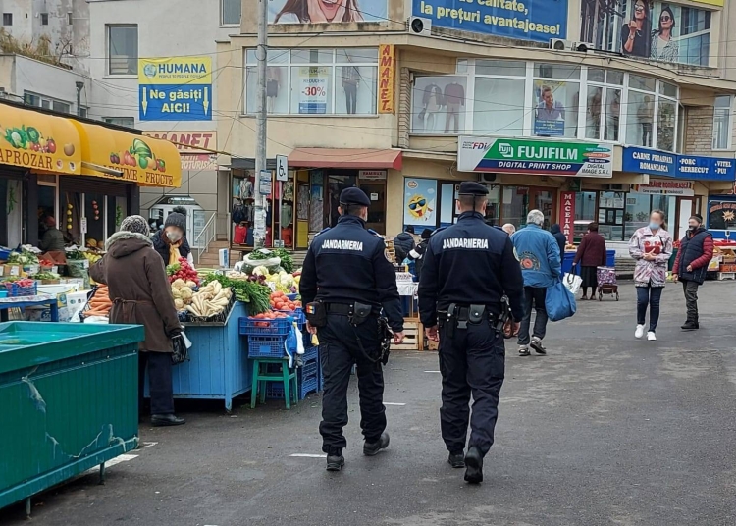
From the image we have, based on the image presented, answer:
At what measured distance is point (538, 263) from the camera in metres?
11.3

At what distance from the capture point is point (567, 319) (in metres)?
16.1

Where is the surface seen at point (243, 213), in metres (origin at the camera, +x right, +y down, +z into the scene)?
(-4.08, -1.63, 26.80)

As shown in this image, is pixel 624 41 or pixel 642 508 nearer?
pixel 642 508

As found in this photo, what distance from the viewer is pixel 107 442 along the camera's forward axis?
18.8 ft

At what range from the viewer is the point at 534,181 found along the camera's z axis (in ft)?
92.8

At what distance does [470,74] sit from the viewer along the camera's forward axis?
2675 cm

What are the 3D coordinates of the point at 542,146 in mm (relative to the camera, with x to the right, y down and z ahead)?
(5676, -3789, 26594)

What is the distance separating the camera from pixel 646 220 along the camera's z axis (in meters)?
30.0

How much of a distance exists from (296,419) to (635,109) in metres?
23.9

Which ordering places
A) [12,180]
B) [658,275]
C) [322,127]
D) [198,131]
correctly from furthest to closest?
1. [198,131]
2. [322,127]
3. [12,180]
4. [658,275]

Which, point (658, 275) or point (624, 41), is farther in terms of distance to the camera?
point (624, 41)

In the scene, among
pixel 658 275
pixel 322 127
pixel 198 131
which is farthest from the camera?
pixel 198 131

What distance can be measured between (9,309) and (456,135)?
59.0 ft

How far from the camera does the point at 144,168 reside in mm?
19047

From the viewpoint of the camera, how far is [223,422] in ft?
25.4

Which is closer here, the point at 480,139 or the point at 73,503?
the point at 73,503

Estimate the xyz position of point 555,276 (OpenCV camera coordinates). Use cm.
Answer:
(260, 18, 1128)

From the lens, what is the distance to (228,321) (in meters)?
7.92

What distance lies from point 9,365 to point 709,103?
106ft

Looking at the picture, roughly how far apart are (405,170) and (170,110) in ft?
37.4

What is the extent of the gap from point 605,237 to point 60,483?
86.0ft

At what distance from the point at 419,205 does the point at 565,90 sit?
6.34 m
